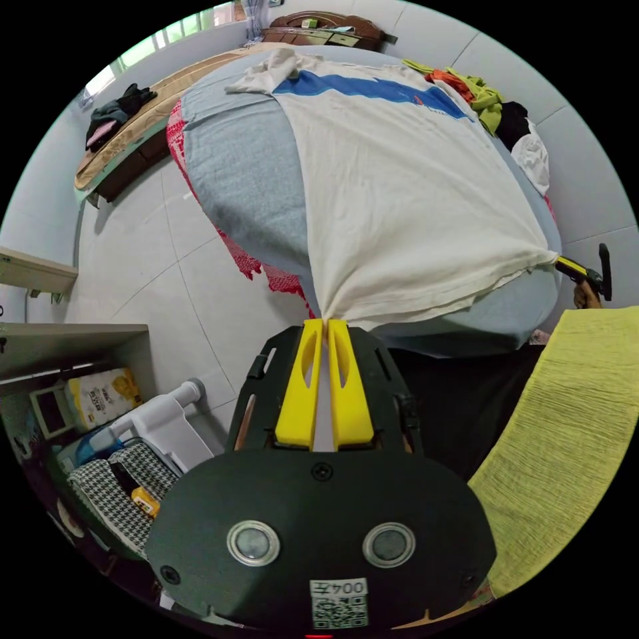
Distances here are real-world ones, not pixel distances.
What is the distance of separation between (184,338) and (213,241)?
1.902 ft

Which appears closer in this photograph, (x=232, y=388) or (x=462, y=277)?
(x=462, y=277)

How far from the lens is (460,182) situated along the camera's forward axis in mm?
198

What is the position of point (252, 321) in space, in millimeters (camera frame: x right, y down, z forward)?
(-377, -25, 963)

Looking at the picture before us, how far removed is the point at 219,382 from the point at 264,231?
1.027 m

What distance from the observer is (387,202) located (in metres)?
0.182

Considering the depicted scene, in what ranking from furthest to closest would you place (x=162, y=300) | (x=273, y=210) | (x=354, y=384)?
(x=162, y=300) > (x=273, y=210) > (x=354, y=384)

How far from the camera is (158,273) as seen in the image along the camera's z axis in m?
0.872

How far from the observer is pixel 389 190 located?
182 mm

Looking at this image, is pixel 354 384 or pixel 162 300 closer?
pixel 354 384

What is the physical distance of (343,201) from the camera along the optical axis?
0.175 meters

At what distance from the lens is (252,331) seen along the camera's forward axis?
3.167ft

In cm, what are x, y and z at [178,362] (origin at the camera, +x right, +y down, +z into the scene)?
(-86.0, 21.7, 90.8)

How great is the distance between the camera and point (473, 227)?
197 millimetres

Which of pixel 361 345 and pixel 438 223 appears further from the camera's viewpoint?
pixel 438 223

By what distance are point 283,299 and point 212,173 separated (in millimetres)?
825

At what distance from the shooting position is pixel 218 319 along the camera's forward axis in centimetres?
93.5

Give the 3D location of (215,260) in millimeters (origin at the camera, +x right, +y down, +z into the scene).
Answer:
(-607, -367, 922)

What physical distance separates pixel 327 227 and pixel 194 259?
1.089 meters

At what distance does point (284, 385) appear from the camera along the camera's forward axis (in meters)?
0.079

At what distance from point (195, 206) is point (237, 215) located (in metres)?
1.193

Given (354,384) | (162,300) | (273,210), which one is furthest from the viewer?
(162,300)
